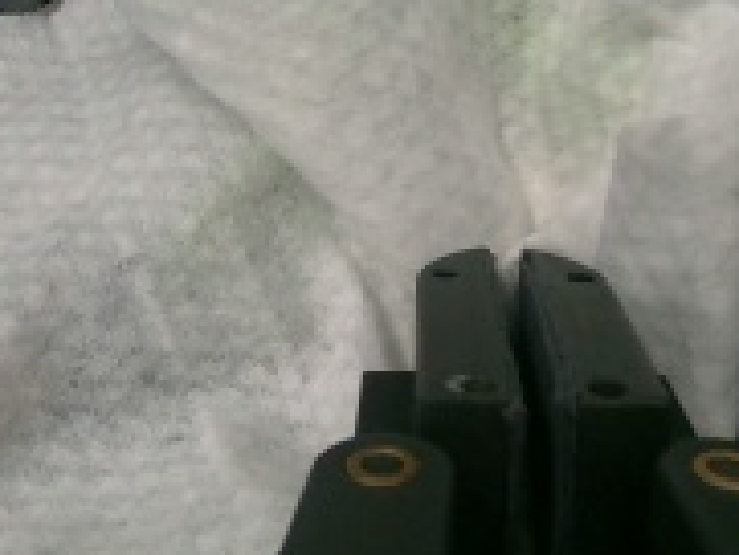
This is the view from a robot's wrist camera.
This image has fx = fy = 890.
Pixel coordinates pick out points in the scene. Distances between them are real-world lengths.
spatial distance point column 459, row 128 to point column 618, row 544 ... 0.064 m
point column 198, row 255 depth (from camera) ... 0.131 m
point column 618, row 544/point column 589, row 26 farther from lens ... point column 589, row 26
